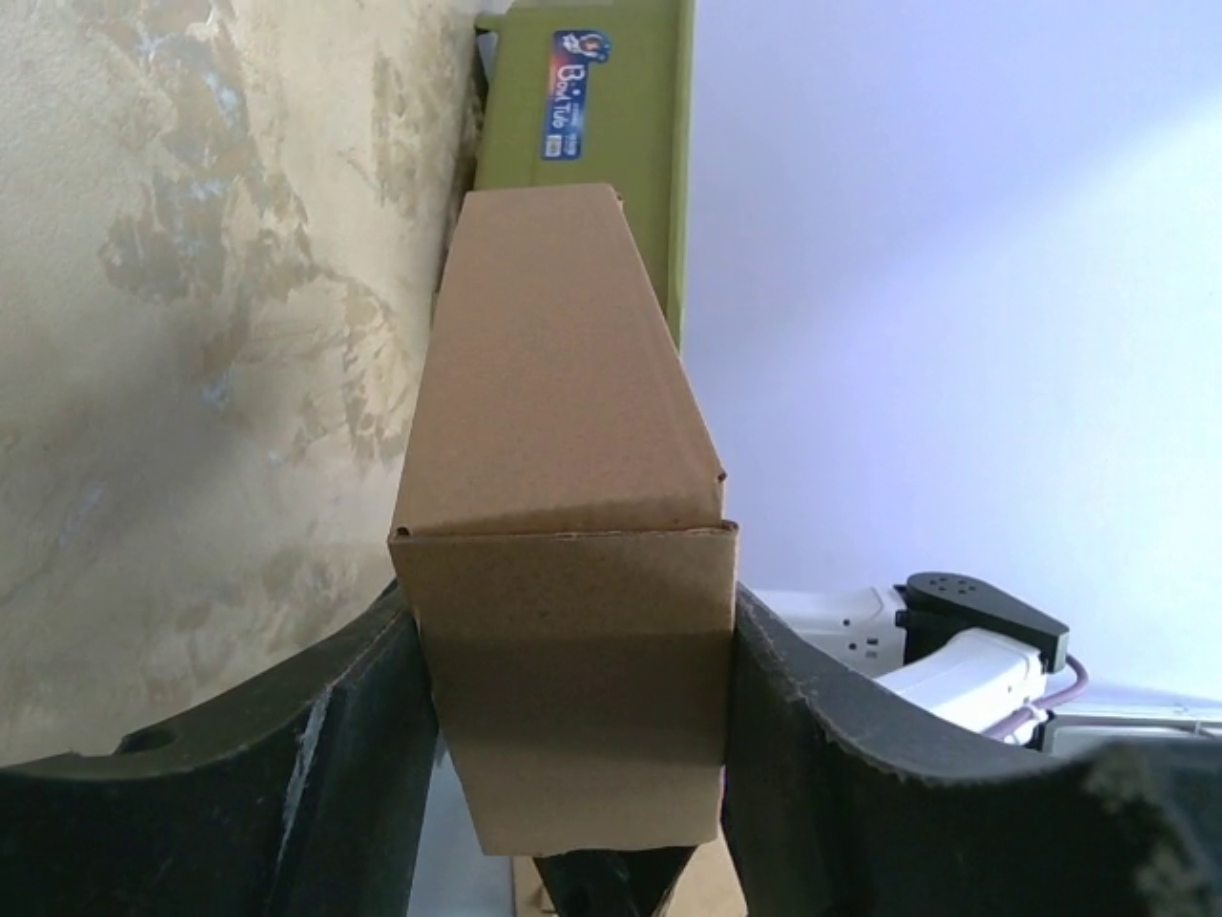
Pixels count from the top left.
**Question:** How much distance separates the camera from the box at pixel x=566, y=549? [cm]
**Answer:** 11.0 centimeters

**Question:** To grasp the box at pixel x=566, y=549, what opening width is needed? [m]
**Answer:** 0.049 meters

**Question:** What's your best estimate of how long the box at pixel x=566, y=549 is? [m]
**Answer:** 0.172 meters

